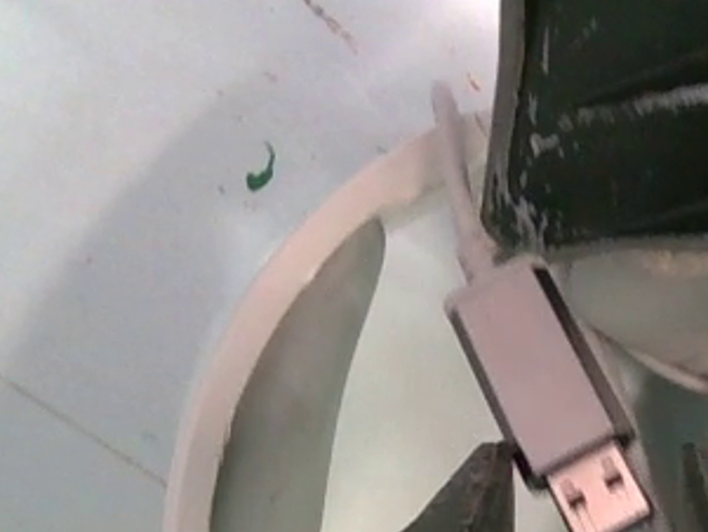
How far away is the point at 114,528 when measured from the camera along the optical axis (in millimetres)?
206

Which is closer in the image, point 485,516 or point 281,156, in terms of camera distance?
point 485,516

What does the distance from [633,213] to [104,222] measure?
12.3cm

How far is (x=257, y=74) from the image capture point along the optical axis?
25.1 cm

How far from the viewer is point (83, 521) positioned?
205 mm

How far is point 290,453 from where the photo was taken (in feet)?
0.578

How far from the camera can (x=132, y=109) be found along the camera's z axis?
23.9 cm

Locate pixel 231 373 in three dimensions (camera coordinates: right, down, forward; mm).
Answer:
(-18, 17, 170)

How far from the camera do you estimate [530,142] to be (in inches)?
5.94

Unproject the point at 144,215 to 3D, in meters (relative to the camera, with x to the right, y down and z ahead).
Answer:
(-0.042, -0.010, 0.231)

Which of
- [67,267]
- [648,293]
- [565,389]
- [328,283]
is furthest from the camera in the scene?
[67,267]

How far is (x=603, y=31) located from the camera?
0.129 meters

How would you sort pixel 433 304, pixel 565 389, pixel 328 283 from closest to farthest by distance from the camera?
1. pixel 565 389
2. pixel 328 283
3. pixel 433 304

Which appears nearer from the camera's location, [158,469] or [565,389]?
[565,389]

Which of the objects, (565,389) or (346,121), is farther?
(346,121)

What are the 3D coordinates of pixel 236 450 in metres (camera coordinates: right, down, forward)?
(-0.018, 0.029, 0.168)

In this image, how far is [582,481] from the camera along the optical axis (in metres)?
0.142

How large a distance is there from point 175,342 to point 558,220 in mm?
98

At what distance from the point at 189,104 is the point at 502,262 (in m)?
0.101

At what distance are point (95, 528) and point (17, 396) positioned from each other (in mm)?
29

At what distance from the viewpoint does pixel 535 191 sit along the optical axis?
0.510 ft

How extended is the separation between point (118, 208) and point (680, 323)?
12.0 centimetres
